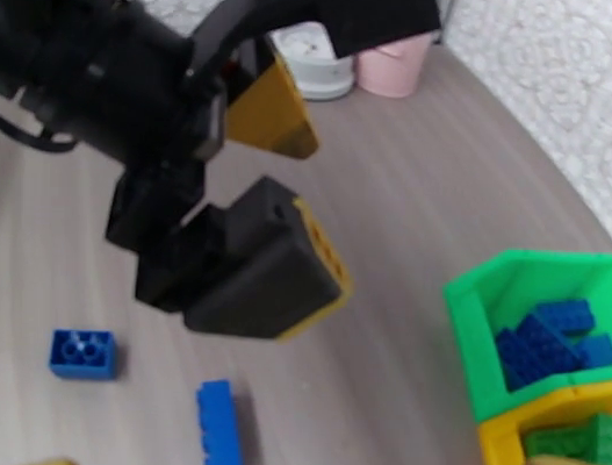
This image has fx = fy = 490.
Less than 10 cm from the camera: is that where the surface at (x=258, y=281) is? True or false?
false
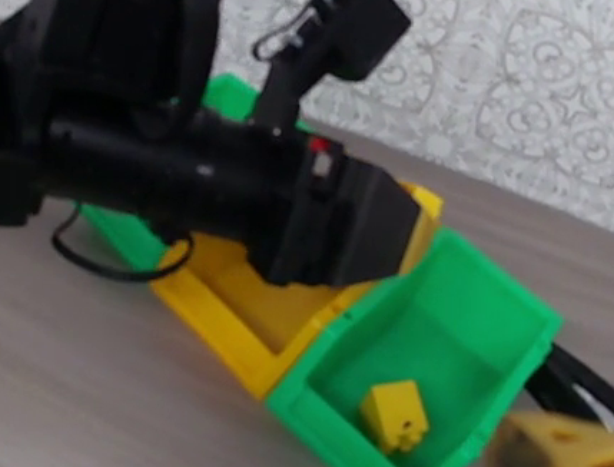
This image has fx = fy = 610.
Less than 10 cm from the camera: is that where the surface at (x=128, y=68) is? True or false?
false
